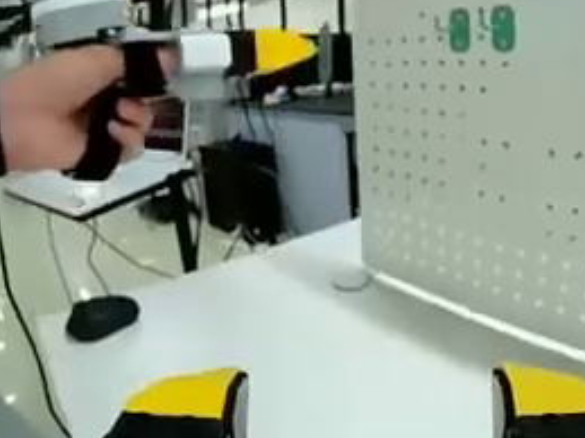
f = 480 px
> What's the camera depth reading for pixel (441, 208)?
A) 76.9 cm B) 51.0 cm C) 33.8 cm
B
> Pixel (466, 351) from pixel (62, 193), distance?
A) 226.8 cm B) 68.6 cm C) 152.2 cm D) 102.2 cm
B
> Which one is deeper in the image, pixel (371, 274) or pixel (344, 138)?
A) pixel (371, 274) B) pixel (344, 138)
B
